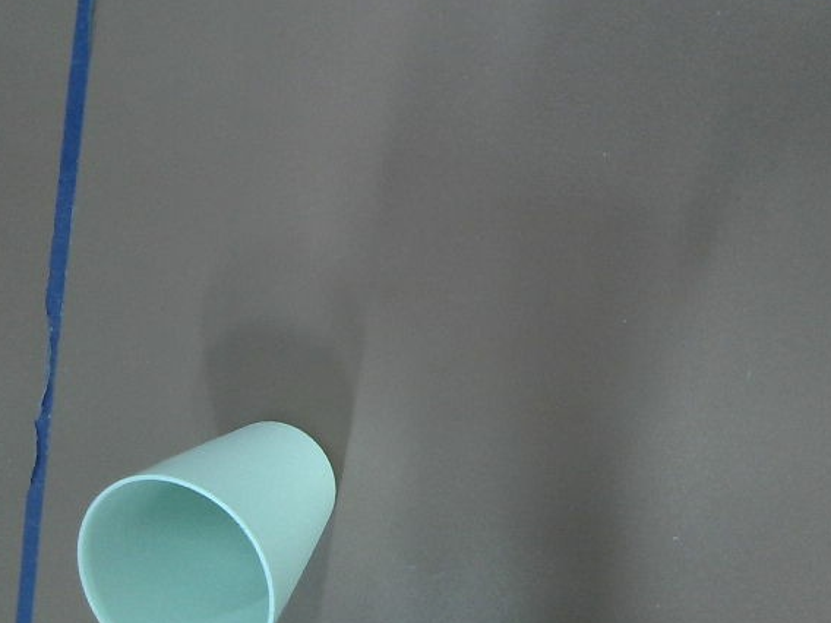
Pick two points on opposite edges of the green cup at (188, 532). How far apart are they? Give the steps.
True size: about 8.7 cm
Edges: (81, 532), (321, 532)
Apparent size = 321 - 81 = 240 px
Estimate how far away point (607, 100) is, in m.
0.251
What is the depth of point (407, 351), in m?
0.285
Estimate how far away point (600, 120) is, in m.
0.253
